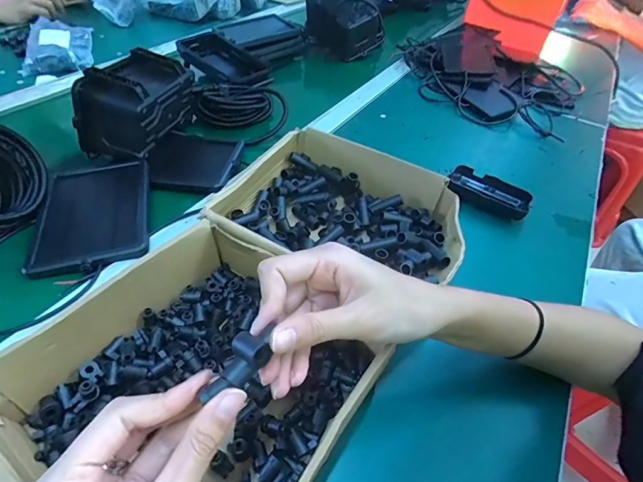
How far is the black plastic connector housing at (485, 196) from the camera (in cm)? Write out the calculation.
Edges: (448, 176), (529, 209)
Real size ≈ 12.2 cm
Size in the image = √((529 - 448)² + (209 - 176)²) = 87 px
Focal length ≈ 380 px
Distance = focal length × real size / size in the image = 380 × 12.2 / 87 = 53.3 cm
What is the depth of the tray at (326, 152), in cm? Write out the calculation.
Edges: (201, 214), (460, 224)
Real size ≈ 28.8 cm
Size in the image = √((460 - 201)² + (224 - 214)²) = 259 px
Distance = focal length × real size / size in the image = 380 × 28.8 / 259 = 42.3 cm
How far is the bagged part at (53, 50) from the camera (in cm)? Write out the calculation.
Edges: (22, 62), (93, 62)
Real size ≈ 13.8 cm
Size in the image = 93 - 22 = 71 px
Distance = focal length × real size / size in the image = 380 × 13.8 / 71 = 73.9 cm
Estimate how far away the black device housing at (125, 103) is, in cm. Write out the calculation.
Edges: (72, 101), (192, 101)
Real size ≈ 16.9 cm
Size in the image = 192 - 72 = 120 px
Distance = focal length × real size / size in the image = 380 × 16.9 / 120 = 53.5 cm
